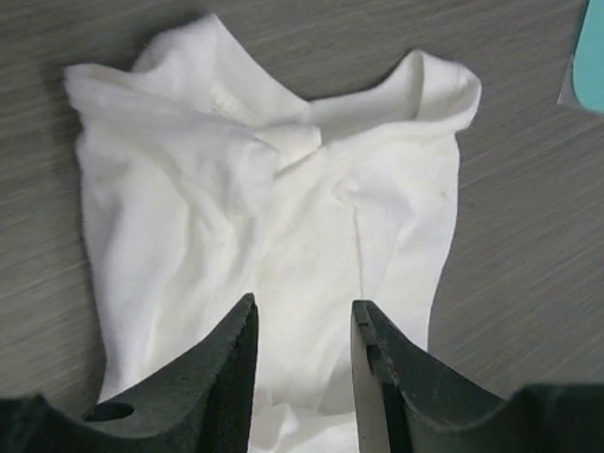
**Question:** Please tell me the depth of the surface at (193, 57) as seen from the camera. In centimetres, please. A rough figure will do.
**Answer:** 22 centimeters

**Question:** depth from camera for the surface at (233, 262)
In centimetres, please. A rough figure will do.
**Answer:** 24 centimeters

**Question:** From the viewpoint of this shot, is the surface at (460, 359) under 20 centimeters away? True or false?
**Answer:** false

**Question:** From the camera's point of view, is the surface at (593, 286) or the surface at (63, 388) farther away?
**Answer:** the surface at (593, 286)

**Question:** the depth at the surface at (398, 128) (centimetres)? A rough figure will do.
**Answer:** 28 centimeters

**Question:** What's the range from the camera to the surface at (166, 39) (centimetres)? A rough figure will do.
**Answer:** 22 centimeters

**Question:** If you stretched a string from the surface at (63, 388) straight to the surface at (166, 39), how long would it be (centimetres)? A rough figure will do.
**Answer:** 16 centimeters

